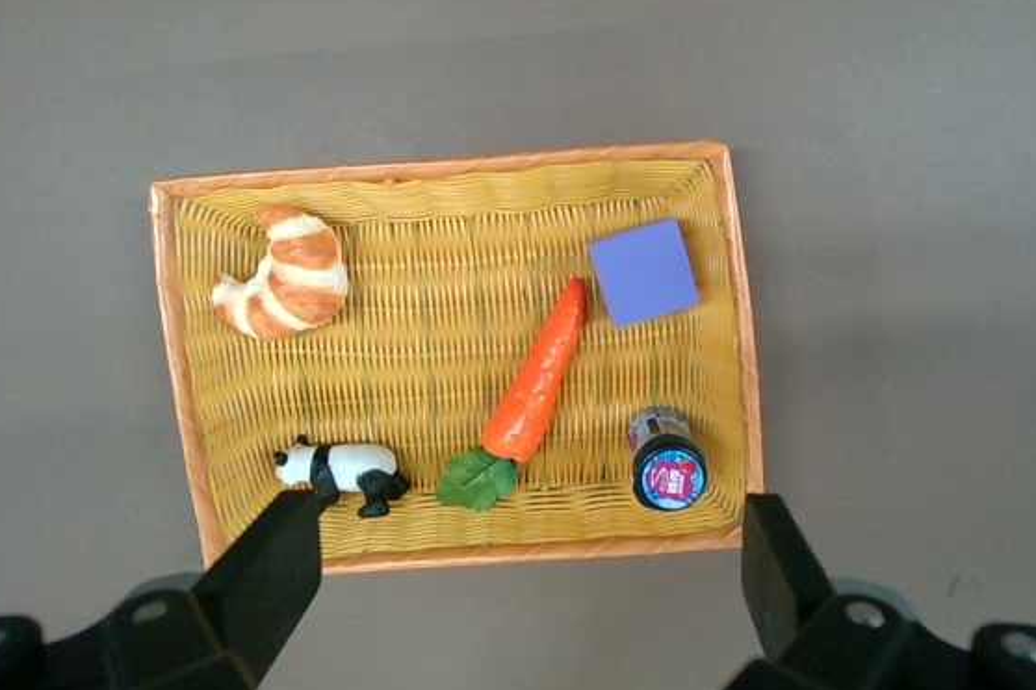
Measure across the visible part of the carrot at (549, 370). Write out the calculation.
Physical size ≈ 12.0 cm
Edge pixels: (500, 456), (583, 312)
Apparent size = √((583 - 500)² + (456 - 312)²) = 166 px
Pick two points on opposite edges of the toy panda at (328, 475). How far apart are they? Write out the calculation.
Physical size ≈ 9.7 cm
Edge pixels: (275, 470), (408, 484)
Apparent size = √((408 - 275)² + (484 - 470)²) = 134 px
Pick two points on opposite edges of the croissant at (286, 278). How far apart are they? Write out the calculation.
Physical size ≈ 9.5 cm
Edge pixels: (252, 336), (320, 221)
Apparent size = √((320 - 252)² + (336 - 221)²) = 134 px
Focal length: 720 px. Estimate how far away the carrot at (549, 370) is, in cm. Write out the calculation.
Distance = focal length · physical size / apparent size = 720 · 12.0 / 166 = 52.0 cm
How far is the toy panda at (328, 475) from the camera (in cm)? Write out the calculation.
Distance = focal length · physical size / apparent size = 720 · 9.7 / 134 = 52.1 cm
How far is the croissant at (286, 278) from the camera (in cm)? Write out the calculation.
Distance = focal length · physical size / apparent size = 720 · 9.5 / 134 = 51.0 cm
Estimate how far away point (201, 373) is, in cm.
50.7
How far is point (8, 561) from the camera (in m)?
0.56
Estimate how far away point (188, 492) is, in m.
0.56
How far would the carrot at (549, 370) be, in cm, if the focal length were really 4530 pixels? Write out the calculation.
Distance = focal length · physical size / apparent size = 4530 · 12.0 / 166 = 327.5 cm
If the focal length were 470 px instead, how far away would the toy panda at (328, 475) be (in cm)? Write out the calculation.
Distance = focal length · physical size / apparent size = 470 · 9.7 / 134 = 34.0 cm
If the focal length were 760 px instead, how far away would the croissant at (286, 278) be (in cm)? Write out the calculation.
Distance = focal length · physical size / apparent size = 760 · 9.5 / 134 = 53.9 cm
